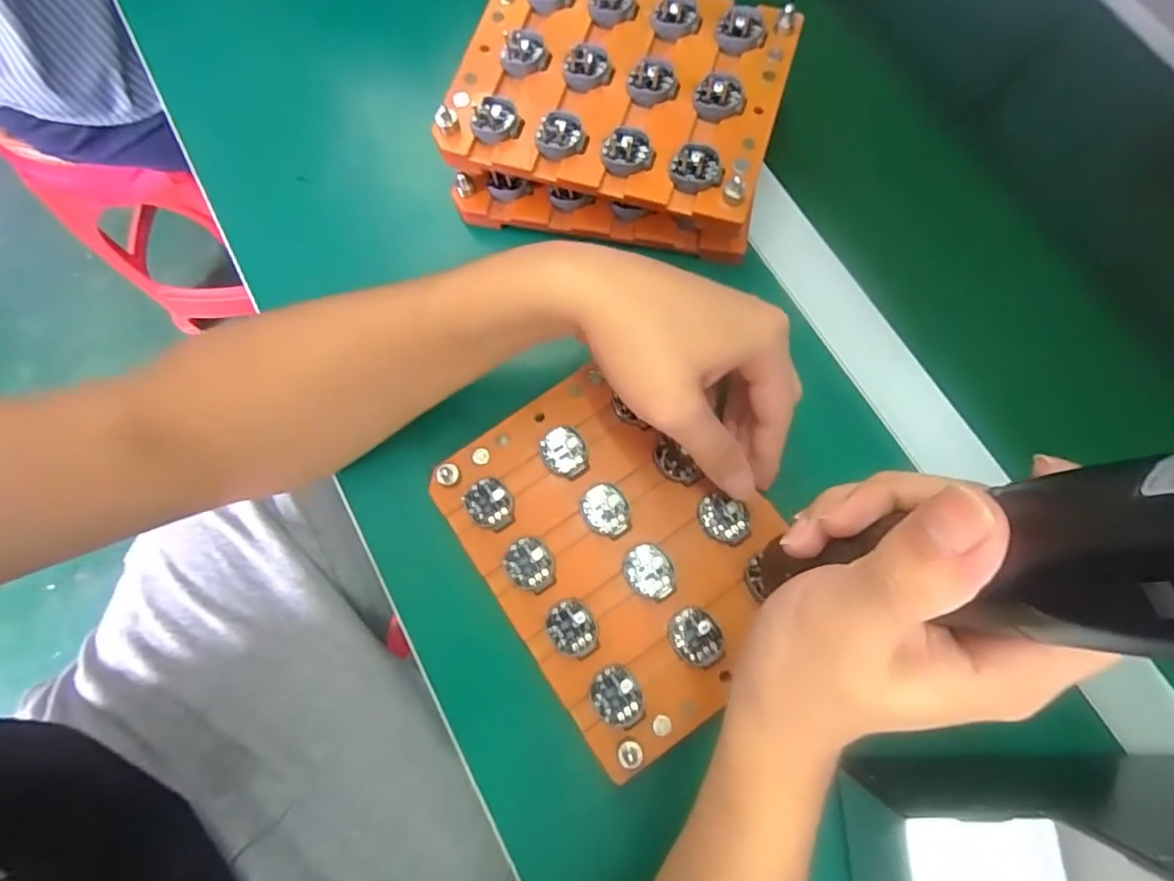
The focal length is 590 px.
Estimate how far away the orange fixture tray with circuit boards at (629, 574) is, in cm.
31.6
